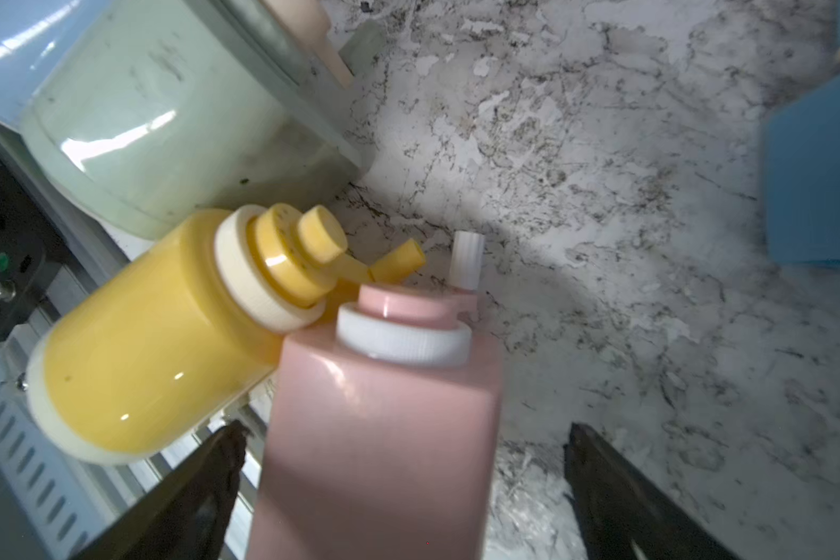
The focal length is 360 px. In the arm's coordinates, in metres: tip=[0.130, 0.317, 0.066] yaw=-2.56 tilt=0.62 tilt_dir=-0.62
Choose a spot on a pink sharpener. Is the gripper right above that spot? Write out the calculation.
Pink sharpener: pixel (376, 461)
Where the gripper would land: (406, 450)
Offset right in the picture ≈ -0.001 m
Offset up in the picture ≈ 0.006 m (measured parallel to the ground, though from here the point appears below the landing spot)
Picture right, in the arm's axes = (cos(yaw), sin(yaw)) = (cos(-2.56), sin(-2.56)) = (-0.836, -0.549)
Picture up, in the arm's axes = (-sin(yaw), cos(yaw)) = (0.549, -0.836)
Move = offset right × picture right + offset up × picture up = -0.001 × (-0.836, -0.549) + 0.006 × (0.549, -0.836) = (0.004, -0.004) m
Target = tip + move = (0.130, 0.317) + (0.004, -0.004) = (0.134, 0.313) m
Distance to move = √(0.004² + (-0.004)²) = 0.006 m
Lined up (within 0.02 m)? 0.006 < 0.02, so yes
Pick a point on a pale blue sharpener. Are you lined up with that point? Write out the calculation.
Pale blue sharpener: pixel (1, 20)
Where the gripper would land: (406, 450)
Offset right in the picture ≈ -0.112 m
Offset up in the picture ≈ 0.111 m
Picture right, in the arm's axes = (cos(yaw), sin(yaw)) = (cos(-2.56), sin(-2.56)) = (-0.836, -0.549)
Picture up, in the arm's axes = (-sin(yaw), cos(yaw)) = (0.549, -0.836)
Move = offset right × picture right + offset up × picture up = -0.112 × (-0.836, -0.549) + 0.111 × (0.549, -0.836) = (0.155, -0.031) m
Target = tip + move = (0.130, 0.317) + (0.155, -0.031) = (0.285, 0.286) m
Distance to move = √(0.155² + (-0.031)²) = 0.158 m
Lined up (within 0.02 m)? 0.158 ≥ 0.02, so no
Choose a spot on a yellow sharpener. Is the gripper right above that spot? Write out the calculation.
Yellow sharpener: pixel (144, 334)
Where the gripper would land: (406, 450)
Offset right in the picture ≈ -0.055 m
Offset up in the picture ≈ 0.030 m
Picture right, in the arm's axes = (cos(yaw), sin(yaw)) = (cos(-2.56), sin(-2.56)) = (-0.836, -0.549)
Picture up, in the arm's axes = (-sin(yaw), cos(yaw)) = (0.549, -0.836)
Move = offset right × picture right + offset up × picture up = -0.055 × (-0.836, -0.549) + 0.030 × (0.549, -0.836) = (0.062, 0.005) m
Target = tip + move = (0.130, 0.317) + (0.062, 0.005) = (0.192, 0.322) m
Distance to move = √(0.062² + 0.005²) = 0.062 m
Lined up (within 0.02 m)? 0.062 ≥ 0.02, so no
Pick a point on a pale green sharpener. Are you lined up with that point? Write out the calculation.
Pale green sharpener: pixel (155, 113)
Where the gripper would land: (406, 450)
Offset right in the picture ≈ -0.055 m
Offset up in the picture ≈ 0.079 m
Picture right, in the arm's axes = (cos(yaw), sin(yaw)) = (cos(-2.56), sin(-2.56)) = (-0.836, -0.549)
Picture up, in the arm's axes = (-sin(yaw), cos(yaw)) = (0.549, -0.836)
Move = offset right × picture right + offset up × picture up = -0.055 × (-0.836, -0.549) + 0.079 × (0.549, -0.836) = (0.089, -0.036) m
Target = tip + move = (0.130, 0.317) + (0.089, -0.036) = (0.219, 0.281) m
Distance to move = √(0.089² + (-0.036)²) = 0.096 m
Lined up (within 0.02 m)? 0.096 ≥ 0.02, so no
